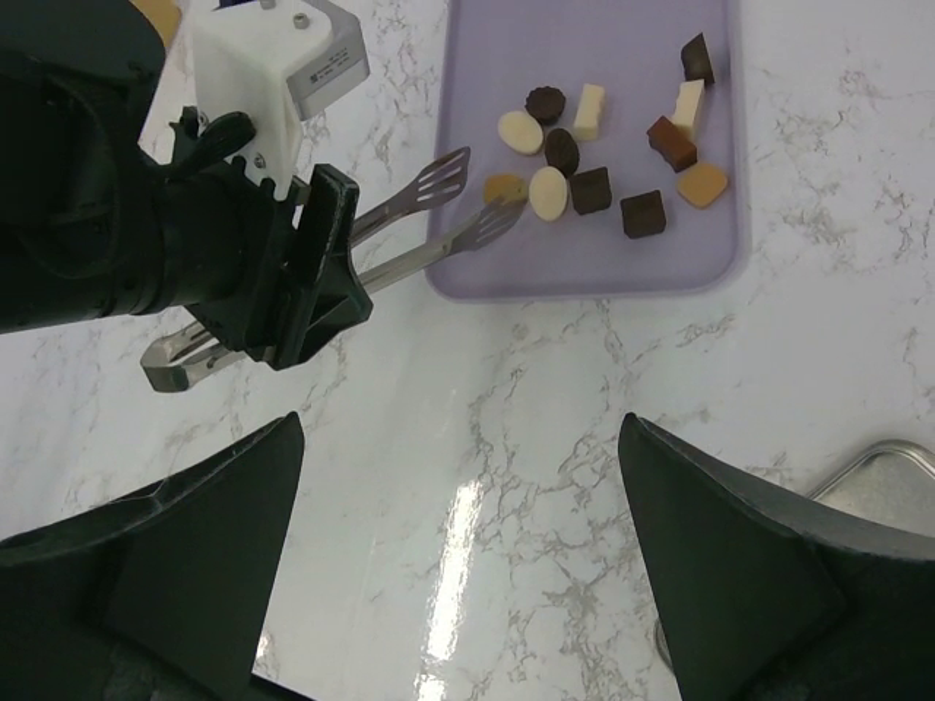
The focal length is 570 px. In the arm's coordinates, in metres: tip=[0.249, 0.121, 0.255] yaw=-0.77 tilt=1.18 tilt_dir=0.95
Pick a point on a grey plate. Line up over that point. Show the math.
Grey plate: at (894, 504)
Going straight down, the gripper lands at: (590, 483)
Offset right in the picture ≈ 0.164 m
Offset up in the picture ≈ -0.017 m
Picture right, in the arm's axes = (cos(yaw), sin(yaw)) = (cos(-0.77), sin(-0.77)) = (0.718, -0.696)
Picture up, in the arm's axes = (-sin(yaw), cos(yaw)) = (0.696, 0.718)
Move = offset right · picture right + offset up · picture up = 0.164 · (0.718, -0.696) + (-0.017) · (0.696, 0.718) = (0.106, -0.126) m
Target = tip + move = (0.249, 0.121) + (0.106, -0.126) = (0.355, -0.005) m
Distance to move = √(0.106² + (-0.126)²) = 0.165 m
Lined up to begin with (within 0.02 m)? 0.165 ≥ 0.02, so no
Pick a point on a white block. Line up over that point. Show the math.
White block: at (589, 113)
Going straight down, the gripper lands at: (590, 483)
Offset right in the picture ≈ 0.022 m
Offset up in the picture ≈ 0.258 m
Picture right, in the arm's axes = (cos(yaw), sin(yaw)) = (cos(-0.77), sin(-0.77)) = (0.718, -0.696)
Picture up, in the arm's axes = (-sin(yaw), cos(yaw)) = (0.696, 0.718)
Move = offset right · picture right + offset up · picture up = 0.022 · (0.718, -0.696) + 0.258 · (0.696, 0.718) = (0.195, 0.170) m
Target = tip + move = (0.249, 0.121) + (0.195, 0.170) = (0.444, 0.291) m
Distance to move = √(0.195² + 0.170²) = 0.259 m
Lined up to begin with (within 0.02 m)? 0.259 ≥ 0.02, so no
